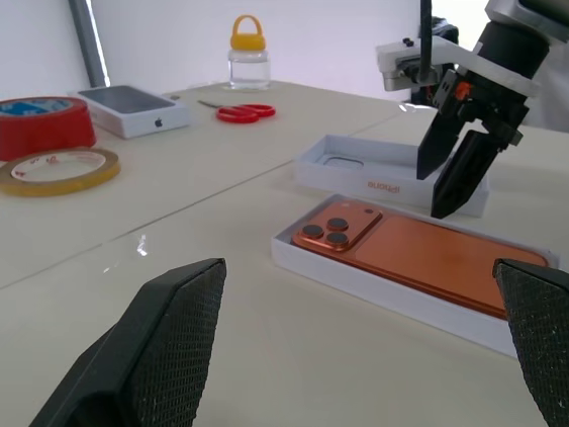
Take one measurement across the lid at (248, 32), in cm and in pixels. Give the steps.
Real size: about 5.4 cm
Opposite edges: (232, 32), (262, 32)
Size in the image = 262 - 232 = 30 px
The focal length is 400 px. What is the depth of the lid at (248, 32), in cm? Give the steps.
Distance = focal length * real size / size in the image = 400 * 5.4 / 30 = 72.0 cm
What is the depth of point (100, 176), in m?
0.373
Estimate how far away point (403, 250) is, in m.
0.254
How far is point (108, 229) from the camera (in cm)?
30.5
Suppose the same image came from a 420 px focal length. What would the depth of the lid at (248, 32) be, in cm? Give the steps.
Distance = focal length * real size / size in the image = 420 * 5.4 / 30 = 75.6 cm
